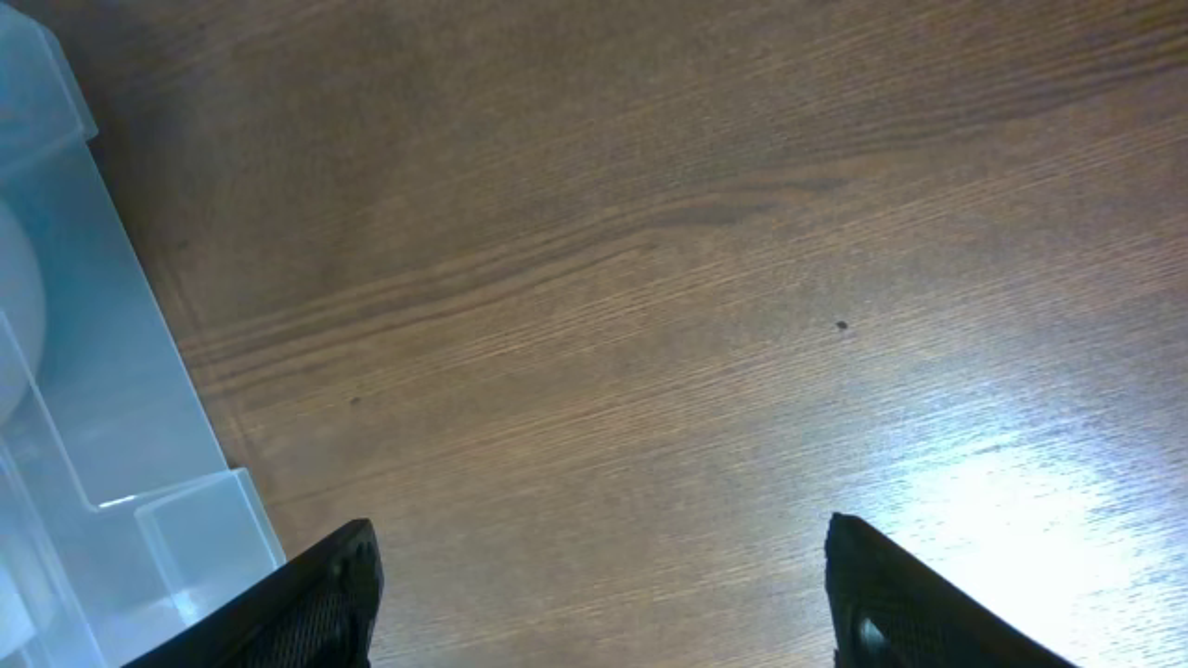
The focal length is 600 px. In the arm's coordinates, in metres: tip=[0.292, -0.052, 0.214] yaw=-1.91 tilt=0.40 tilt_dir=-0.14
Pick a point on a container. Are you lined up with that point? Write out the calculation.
Container: pixel (138, 539)
Where the gripper would land: (626, 383)
Offset right in the image ≈ -0.284 m
Offset up in the image ≈ -0.098 m
Image right, in the arm's axes = (cos(yaw), sin(yaw)) = (cos(-1.91), sin(-1.91)) = (-0.333, -0.943)
Image up, in the arm's axes = (-sin(yaw), cos(yaw)) = (0.943, -0.333)
Move = offset right × image right + offset up × image up = -0.284 × (-0.333, -0.943) + (-0.098) × (0.943, -0.333) = (0.002, 0.300) m
New position = tip + move = (0.292, -0.052) + (0.002, 0.300) = (0.294, 0.248) m
Distance to move = √(0.002² + 0.300²) = 0.300 m
Lined up (within 0.02 m)? 0.300 ≥ 0.02, so no
